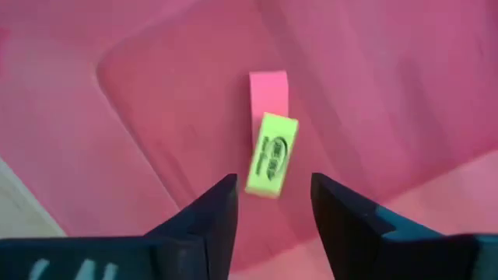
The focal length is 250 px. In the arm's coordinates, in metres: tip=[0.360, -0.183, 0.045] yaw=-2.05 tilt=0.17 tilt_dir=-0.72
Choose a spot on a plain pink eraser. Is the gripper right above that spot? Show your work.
Plain pink eraser: at (269, 92)
Spot straight below the gripper: (269, 162)
Error right in the picture: about 0.000 m
Error up in the picture: about 0.038 m
Picture right, in the arm's axes = (cos(yaw), sin(yaw)) = (cos(-2.05), sin(-2.05)) = (-0.461, -0.887)
Picture up, in the arm's axes = (-sin(yaw), cos(yaw)) = (0.887, -0.461)
Move = error right * picture right + error up * picture up = 0.000 * (-0.461, -0.887) + 0.038 * (0.887, -0.461) = (0.034, -0.018) m
Target = tip + move = (0.360, -0.183) + (0.034, -0.018) = (0.394, -0.201) m
Length of the move = sqrt(0.034^2 + (-0.018)^2) = 0.038 m
Lined up (within 0.02 m)? 0.038 >= 0.02, so no
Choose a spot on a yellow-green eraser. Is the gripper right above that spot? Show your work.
Yellow-green eraser: at (272, 155)
Spot straight below the gripper: (269, 162)
Error right in the picture: about 0.002 m
Error up in the picture: about 0.003 m
Picture right, in the arm's axes = (cos(yaw), sin(yaw)) = (cos(-2.05), sin(-2.05)) = (-0.461, -0.887)
Picture up, in the arm's axes = (-sin(yaw), cos(yaw)) = (0.887, -0.461)
Move = error right * picture right + error up * picture up = 0.002 * (-0.461, -0.887) + 0.003 * (0.887, -0.461) = (0.002, -0.003) m
Target = tip + move = (0.360, -0.183) + (0.002, -0.003) = (0.362, -0.186) m
Length of the move = sqrt(0.002^2 + (-0.003)^2) = 0.004 m
Lined up (within 0.02 m)? 0.004 < 0.02, so yes
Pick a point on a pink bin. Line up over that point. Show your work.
Pink bin: at (155, 117)
Spot straight below the gripper: (269, 162)
Error right in the picture: about -0.067 m
Error up in the picture: about 0.024 m
Picture right, in the arm's axes = (cos(yaw), sin(yaw)) = (cos(-2.05), sin(-2.05)) = (-0.461, -0.887)
Picture up, in the arm's axes = (-sin(yaw), cos(yaw)) = (0.887, -0.461)
Move = error right * picture right + error up * picture up = -0.067 * (-0.461, -0.887) + 0.024 * (0.887, -0.461) = (0.052, 0.048) m
Target = tip + move = (0.360, -0.183) + (0.052, 0.048) = (0.412, -0.135) m
Length of the move = sqrt(0.052^2 + 0.048^2) = 0.071 m
Lined up before moving (within 0.02 m)? 0.071 >= 0.02, so no
